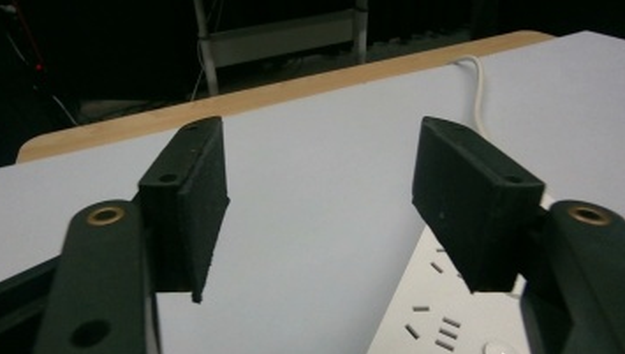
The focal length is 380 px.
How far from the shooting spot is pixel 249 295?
23.4 centimetres

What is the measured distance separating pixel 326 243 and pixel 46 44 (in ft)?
6.169

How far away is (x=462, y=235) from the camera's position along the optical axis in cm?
9.1

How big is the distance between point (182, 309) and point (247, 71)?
76.09 inches

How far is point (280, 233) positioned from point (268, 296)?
5.4 cm

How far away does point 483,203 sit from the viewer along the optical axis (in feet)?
0.268

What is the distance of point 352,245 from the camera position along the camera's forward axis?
10.45 inches

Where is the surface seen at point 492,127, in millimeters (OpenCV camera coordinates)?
(177, -49, 385)

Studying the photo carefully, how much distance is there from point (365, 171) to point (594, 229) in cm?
26.3

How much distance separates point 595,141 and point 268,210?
0.998 feet

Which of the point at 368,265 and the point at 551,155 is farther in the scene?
the point at 551,155

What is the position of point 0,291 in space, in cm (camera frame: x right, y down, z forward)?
(-5.3, 2.0, 6.3)

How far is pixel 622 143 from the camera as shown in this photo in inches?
13.95

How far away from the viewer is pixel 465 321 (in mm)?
184

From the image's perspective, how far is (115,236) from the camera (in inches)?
2.59

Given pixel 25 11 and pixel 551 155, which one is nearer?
pixel 551 155

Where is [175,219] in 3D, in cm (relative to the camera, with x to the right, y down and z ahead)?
(-2.7, 0.8, 7.5)

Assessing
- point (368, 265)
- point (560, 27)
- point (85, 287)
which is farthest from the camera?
point (560, 27)

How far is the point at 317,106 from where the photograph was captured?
1.431ft

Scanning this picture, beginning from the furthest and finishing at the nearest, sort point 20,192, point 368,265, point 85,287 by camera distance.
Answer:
1. point 20,192
2. point 368,265
3. point 85,287

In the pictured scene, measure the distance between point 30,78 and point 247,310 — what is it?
4.558 feet

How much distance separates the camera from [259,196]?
311 millimetres

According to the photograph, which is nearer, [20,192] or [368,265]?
[368,265]
